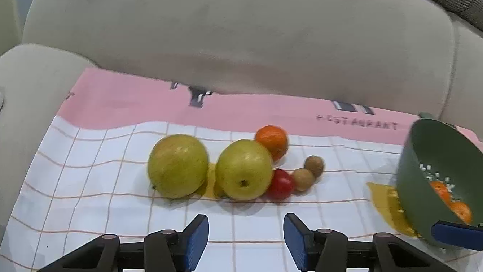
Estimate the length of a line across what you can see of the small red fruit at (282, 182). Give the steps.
Actual size ≈ 3.3 cm
Edge pixels: (276, 200), (287, 171)
Apparent size = √((287 - 276)² + (200 - 171)²) = 31 px
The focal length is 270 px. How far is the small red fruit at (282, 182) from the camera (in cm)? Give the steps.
Distance from the camera = focal length × actual size / apparent size = 270 × 3.3 / 31 = 28.7 cm
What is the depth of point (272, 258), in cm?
24.3
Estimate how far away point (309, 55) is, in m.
0.450
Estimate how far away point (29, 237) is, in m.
0.224
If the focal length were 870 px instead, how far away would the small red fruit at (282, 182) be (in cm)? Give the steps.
Distance from the camera = focal length × actual size / apparent size = 870 × 3.3 / 31 = 92.6 cm
